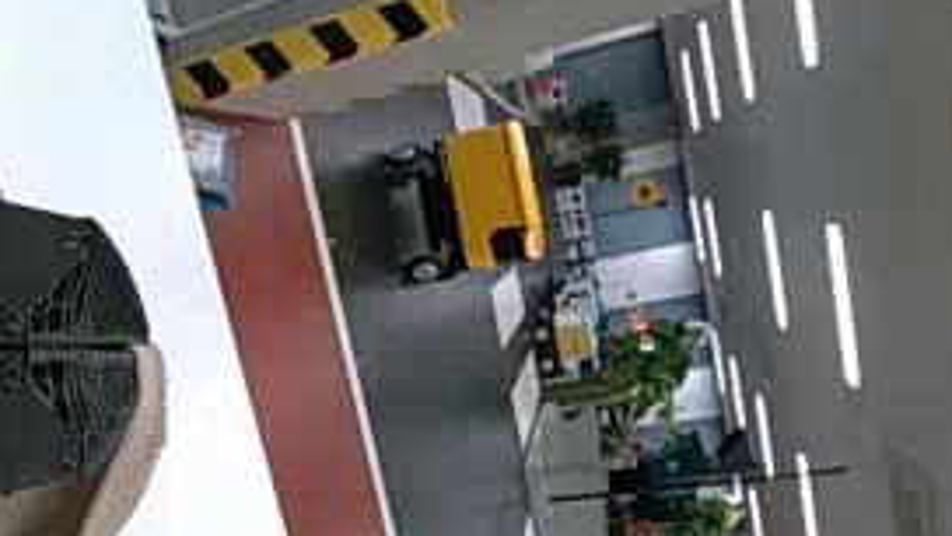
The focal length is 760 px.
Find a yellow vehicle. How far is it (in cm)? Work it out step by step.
Pixel: (474, 169)
Endpoints: (451, 138), (479, 268)
Span in the image = √((479 − 451)² + (268 − 138)²) = 133 px
Physical span ≈ 69.3 cm
Depth = focal length × physical span / span in the image = 760 × 69.3 / 133 = 396.0 cm
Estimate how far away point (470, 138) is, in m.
3.93
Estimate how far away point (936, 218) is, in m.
3.87
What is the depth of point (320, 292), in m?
2.96
